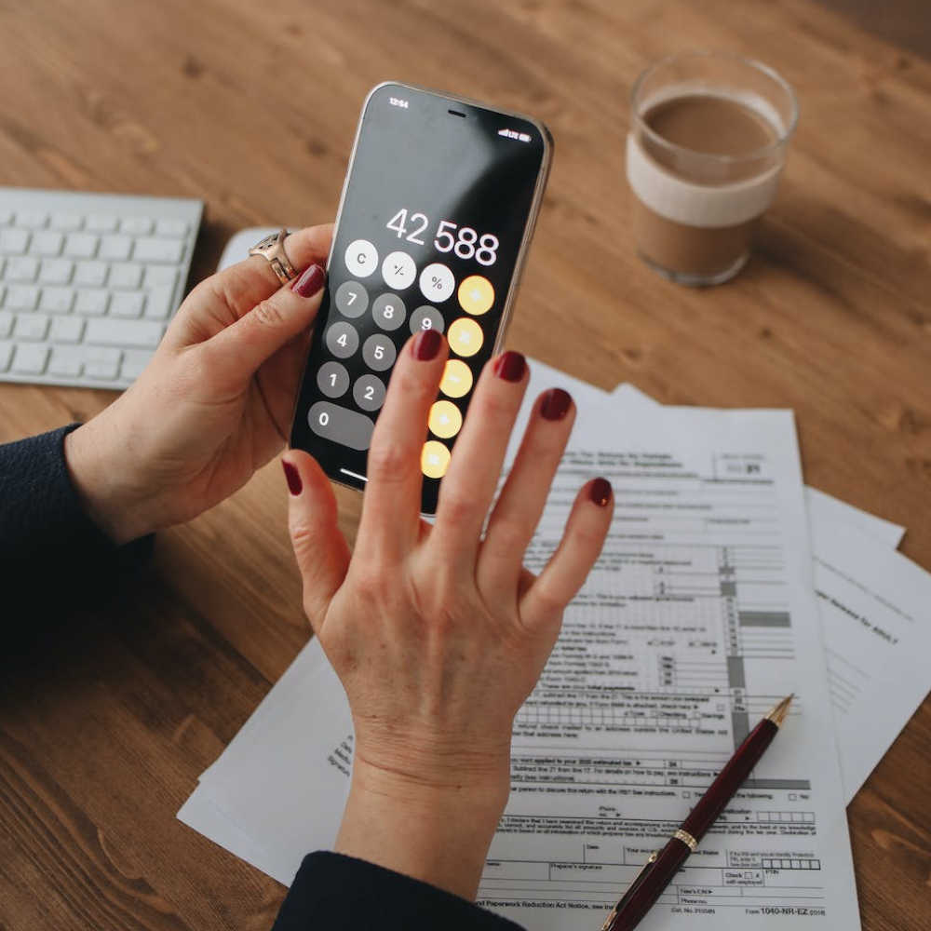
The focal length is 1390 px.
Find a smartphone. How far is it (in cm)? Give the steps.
Location: (417, 265)
Edges: (350, 485), (469, 101)
Size in pixels = sqrt((469 - 350)**2 + (485 - 101)**2) = 402 px
Actual size ~ 14.5 cm
Depth = focal length * actual size / size in pixels = 1390 * 14.5 / 402 = 50.1 cm
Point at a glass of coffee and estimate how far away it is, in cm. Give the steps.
Location: (704, 160)
Edges: (681, 283), (724, 54)
Size in pixels = sqrt((724 - 681)**2 + (283 - 54)**2) = 233 px
Actual size ~ 9.6 cm
Depth = focal length * actual size / size in pixels = 1390 * 9.6 / 233 = 57.3 cm
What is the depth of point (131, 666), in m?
0.521
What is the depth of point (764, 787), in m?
0.495
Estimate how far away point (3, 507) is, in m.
0.505
